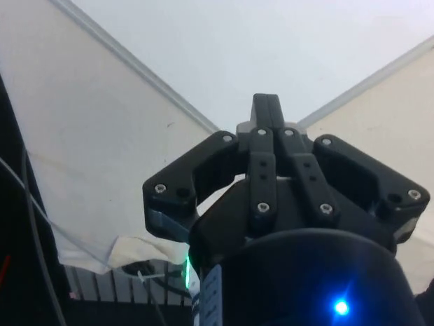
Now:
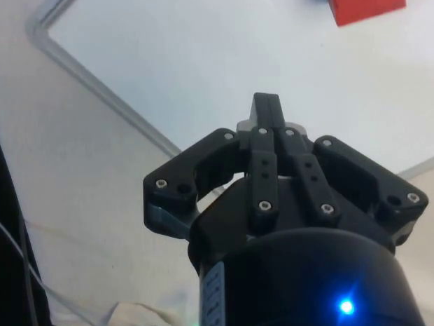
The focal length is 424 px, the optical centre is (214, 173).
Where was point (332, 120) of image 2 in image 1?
[283, 40]
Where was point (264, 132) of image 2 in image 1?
moved
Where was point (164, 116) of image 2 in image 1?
[137, 43]
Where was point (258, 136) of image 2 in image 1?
moved
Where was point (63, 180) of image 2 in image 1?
[56, 111]
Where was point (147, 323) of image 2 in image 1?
[144, 256]
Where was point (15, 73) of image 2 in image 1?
[8, 9]
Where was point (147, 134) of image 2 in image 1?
[124, 62]
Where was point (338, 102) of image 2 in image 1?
[286, 22]
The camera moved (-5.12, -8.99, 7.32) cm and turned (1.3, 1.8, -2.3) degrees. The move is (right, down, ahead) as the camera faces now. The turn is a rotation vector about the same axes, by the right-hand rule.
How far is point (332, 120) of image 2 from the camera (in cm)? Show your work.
Match in image 1: (283, 40)
Lens distortion: small
Without the rotation = (283, 40) rotated by (-1.3, -1.8, 2.3) degrees = (274, 54)
Shift in y = 54 - 120 = -66 px
Pixels from centre = 54 - 173 = -119 px
Depth = (focal length * move down - pixels from centre * move ahead) / shift = (424 * (-8.99) - (-119) * 7.32) / (-66) = (-3811.76 - (-871.08)) / (-66) = -2940.68 / (-66) = 44.6 cm
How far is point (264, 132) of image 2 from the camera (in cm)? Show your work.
Match in image 1: it moved, so can't triangulate
Depth: about 18.3 cm
